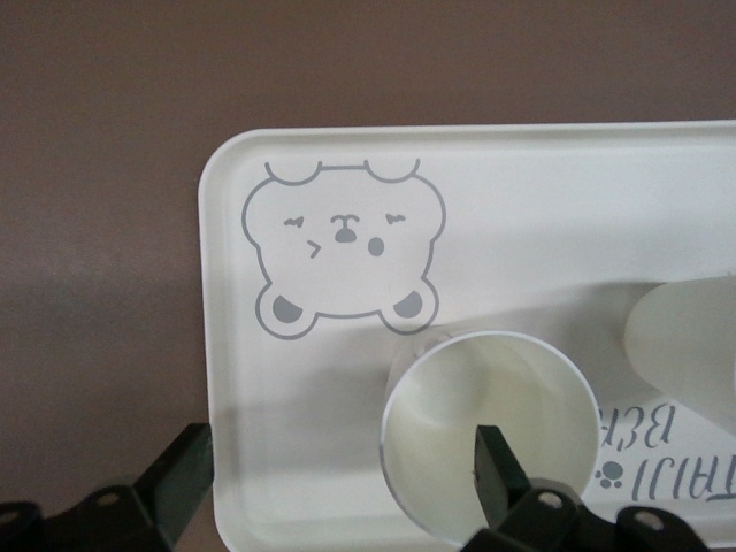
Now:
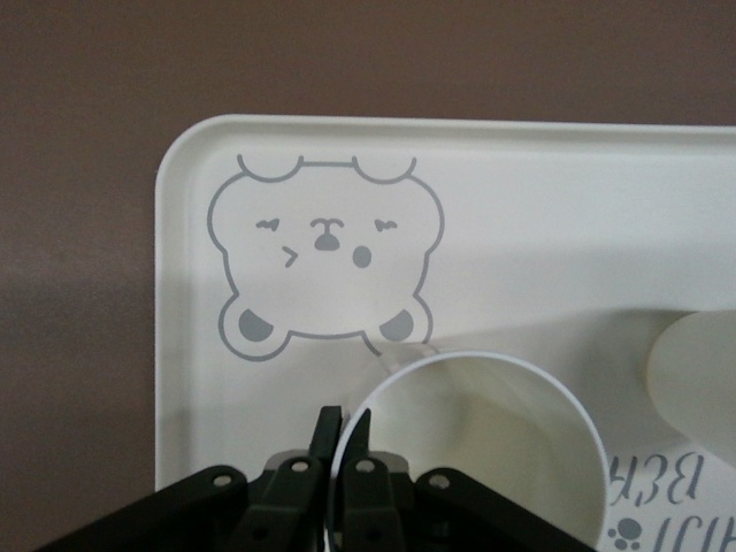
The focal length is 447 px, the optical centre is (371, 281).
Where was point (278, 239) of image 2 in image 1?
[303, 234]
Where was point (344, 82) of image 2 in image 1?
[354, 94]
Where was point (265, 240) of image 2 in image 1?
[292, 236]
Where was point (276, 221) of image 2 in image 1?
[301, 219]
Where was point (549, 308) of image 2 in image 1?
[538, 285]
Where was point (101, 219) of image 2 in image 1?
[150, 223]
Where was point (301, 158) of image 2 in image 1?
[320, 163]
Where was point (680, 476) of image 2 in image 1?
[655, 424]
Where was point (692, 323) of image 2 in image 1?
[663, 293]
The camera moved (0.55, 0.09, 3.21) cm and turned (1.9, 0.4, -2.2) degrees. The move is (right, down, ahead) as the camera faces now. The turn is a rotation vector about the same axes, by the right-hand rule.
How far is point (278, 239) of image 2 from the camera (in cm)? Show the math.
Same point in image 1: (303, 234)
Lens distortion: small
With the camera's turn undone = (303, 234) rotated by (-1.9, -0.4, 2.2) degrees = (302, 246)
Parallax in x = 302 − 278 = 24 px
Pixels from centre = 302 − 371 = -69 px
Depth = (focal length × move right − pixels from centre × move ahead) / parallax = (447 × 0.55 − (-69) × 3.21) / 24 = (245.85 − (-221.49)) / 24 = 467.34 / 24 = 19.5 cm
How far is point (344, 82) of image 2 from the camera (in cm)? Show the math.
Same point in image 1: (354, 94)
Lens distortion: small
With the camera's turn undone = (354, 94) rotated by (-1.9, -0.4, 2.2) degrees = (358, 111)
Parallax in y = 111 − 82 = 29 px
Pixels from centre = 111 − 281 = -170 px
Depth = (focal length × move down − pixels from centre × move ahead) / parallax = (447 × 0.09 − (-170) × 3.21) / 29 = (40.23 − (-545.7)) / 29 = 585.93 / 29 = 20.2 cm
